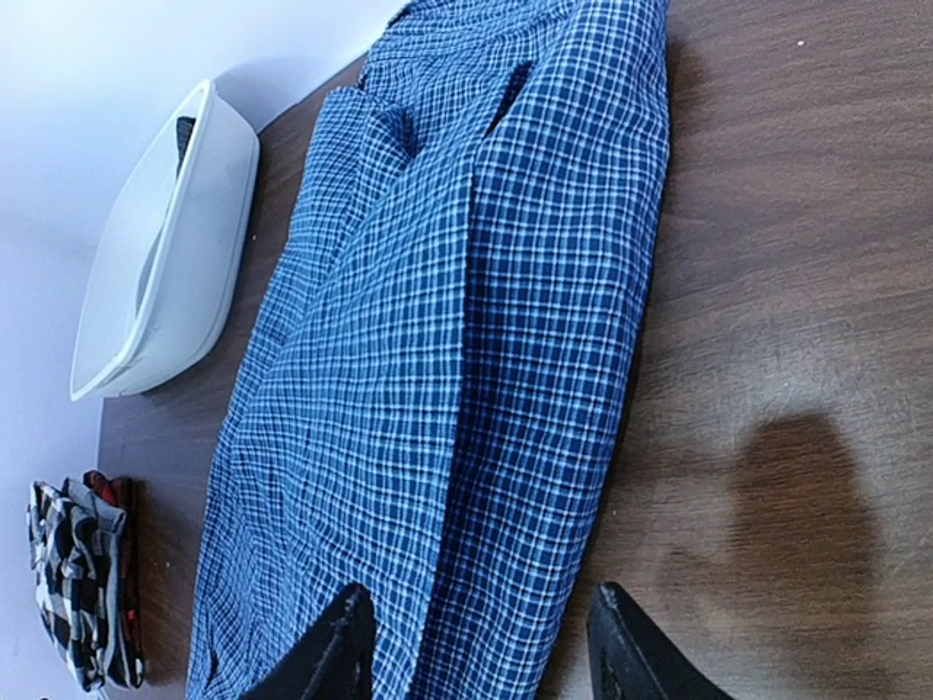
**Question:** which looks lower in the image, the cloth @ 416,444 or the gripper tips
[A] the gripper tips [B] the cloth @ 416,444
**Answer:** A

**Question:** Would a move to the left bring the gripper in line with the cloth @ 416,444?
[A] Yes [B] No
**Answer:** A

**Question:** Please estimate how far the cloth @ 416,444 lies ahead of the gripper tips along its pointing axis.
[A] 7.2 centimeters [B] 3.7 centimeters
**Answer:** A

